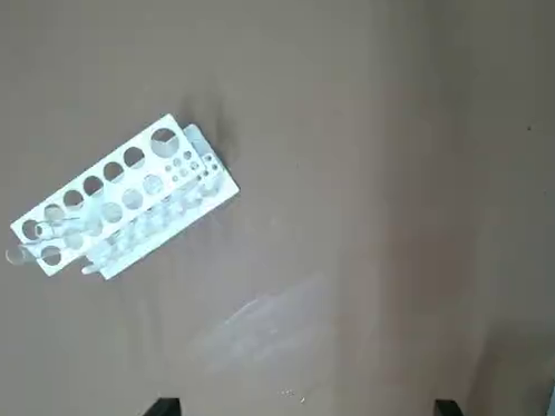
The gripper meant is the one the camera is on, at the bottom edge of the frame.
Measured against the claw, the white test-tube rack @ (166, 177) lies left.
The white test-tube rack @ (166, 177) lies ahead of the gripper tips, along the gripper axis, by 31.7 cm.
